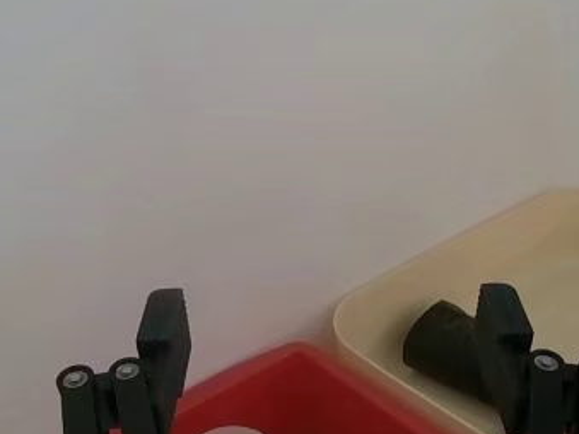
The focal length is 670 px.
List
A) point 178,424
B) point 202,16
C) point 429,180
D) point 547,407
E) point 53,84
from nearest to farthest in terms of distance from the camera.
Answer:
point 547,407 < point 53,84 < point 202,16 < point 178,424 < point 429,180

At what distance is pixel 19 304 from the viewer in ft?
1.059

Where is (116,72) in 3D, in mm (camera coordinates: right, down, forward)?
(-80, -67, 321)

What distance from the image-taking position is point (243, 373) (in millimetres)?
423

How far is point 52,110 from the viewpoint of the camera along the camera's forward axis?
1.003 ft

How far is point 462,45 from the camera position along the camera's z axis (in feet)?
1.563

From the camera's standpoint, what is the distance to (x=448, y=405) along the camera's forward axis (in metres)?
0.471

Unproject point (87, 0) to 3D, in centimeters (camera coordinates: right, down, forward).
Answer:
(-8.8, -9.4, 30.1)

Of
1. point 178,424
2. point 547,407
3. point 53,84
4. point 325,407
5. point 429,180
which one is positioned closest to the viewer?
point 547,407

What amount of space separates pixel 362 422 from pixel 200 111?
0.680 ft

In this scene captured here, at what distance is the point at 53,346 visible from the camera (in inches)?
13.41

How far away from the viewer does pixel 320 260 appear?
459mm

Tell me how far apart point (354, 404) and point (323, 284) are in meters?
0.094

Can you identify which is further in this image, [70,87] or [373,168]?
[373,168]

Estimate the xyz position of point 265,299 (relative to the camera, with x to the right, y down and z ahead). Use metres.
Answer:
(-0.015, 0.054, 0.436)

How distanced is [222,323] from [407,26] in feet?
0.729

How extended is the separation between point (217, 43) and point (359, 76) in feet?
0.354

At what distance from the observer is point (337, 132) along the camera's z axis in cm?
42.8

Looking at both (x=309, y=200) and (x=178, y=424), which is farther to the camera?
(x=309, y=200)

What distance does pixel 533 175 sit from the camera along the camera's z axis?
60.5cm

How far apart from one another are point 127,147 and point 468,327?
11.16 inches

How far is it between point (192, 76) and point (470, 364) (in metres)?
0.276

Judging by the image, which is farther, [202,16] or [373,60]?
[373,60]
